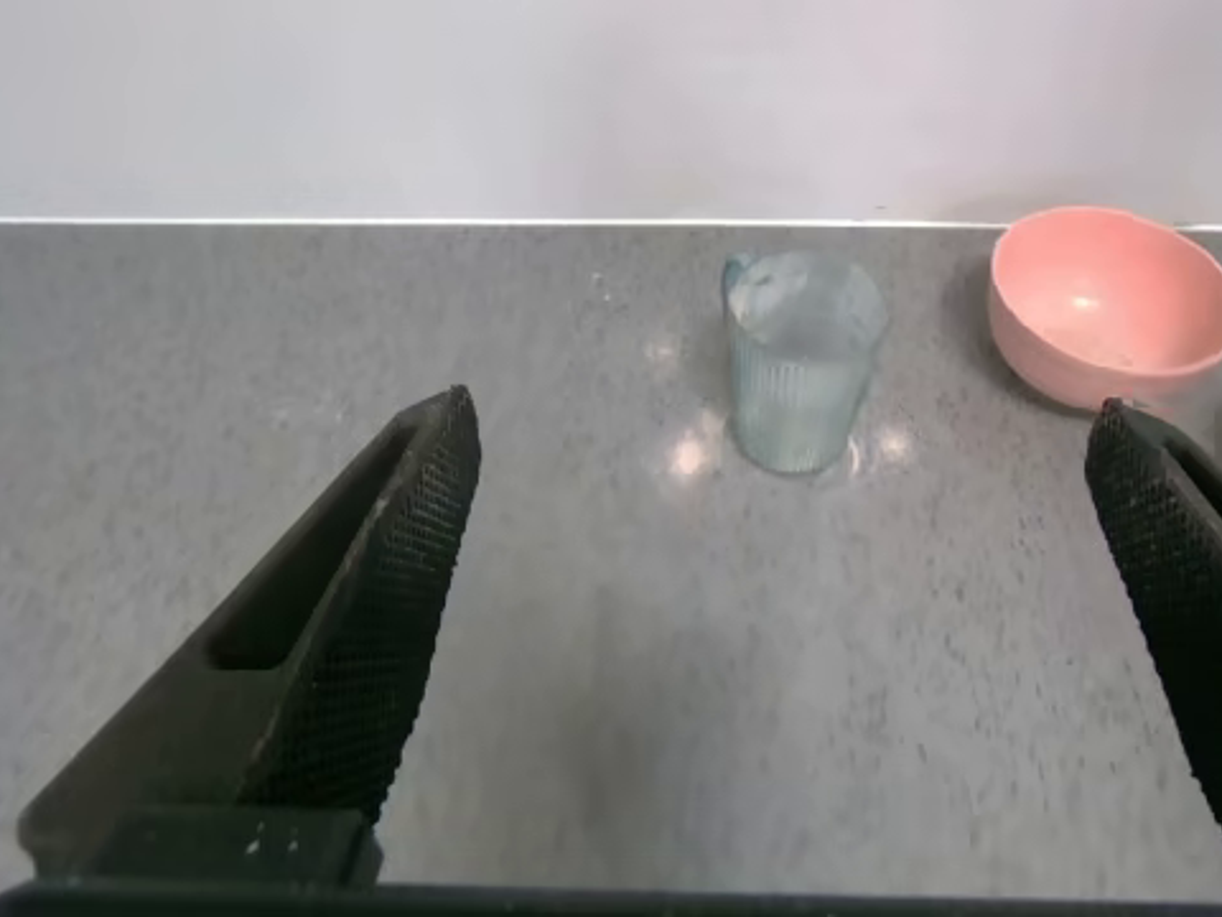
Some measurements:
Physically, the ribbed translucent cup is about 124 millimetres in length.
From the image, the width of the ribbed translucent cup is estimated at 76 millimetres.
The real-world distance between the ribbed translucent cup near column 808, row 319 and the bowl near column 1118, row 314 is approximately 232 millimetres.
